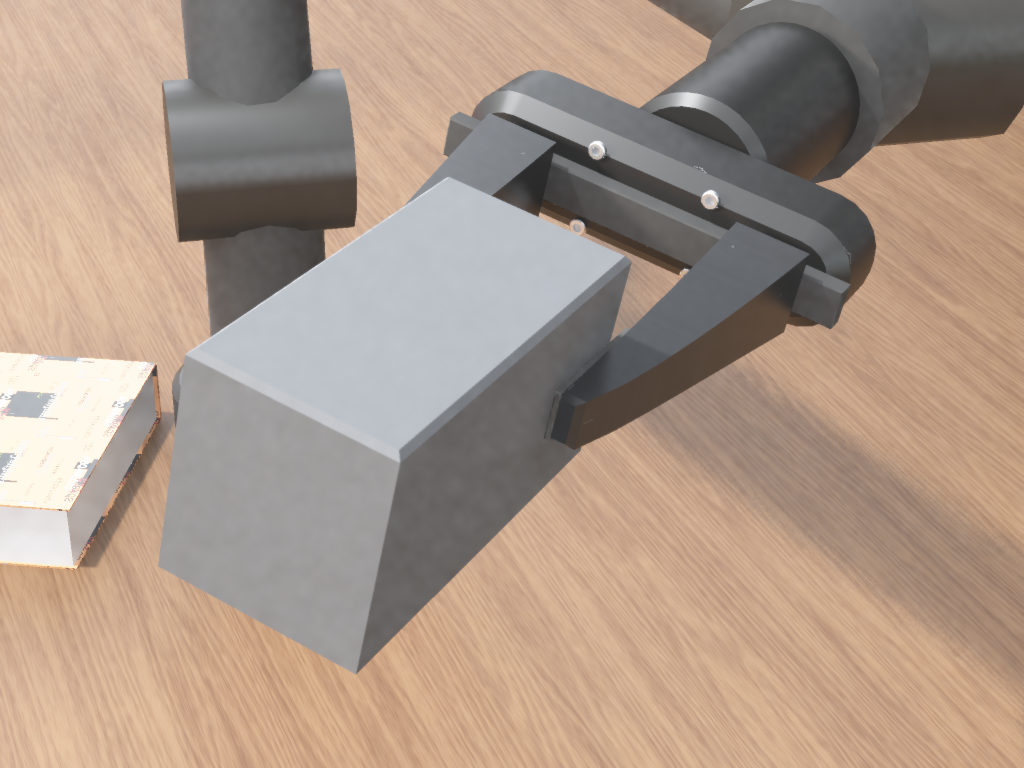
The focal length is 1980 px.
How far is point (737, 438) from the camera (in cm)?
102.9
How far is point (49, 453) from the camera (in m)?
0.948
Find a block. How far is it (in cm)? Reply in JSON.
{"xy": [382, 417], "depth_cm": 37.9}
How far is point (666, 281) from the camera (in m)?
1.188
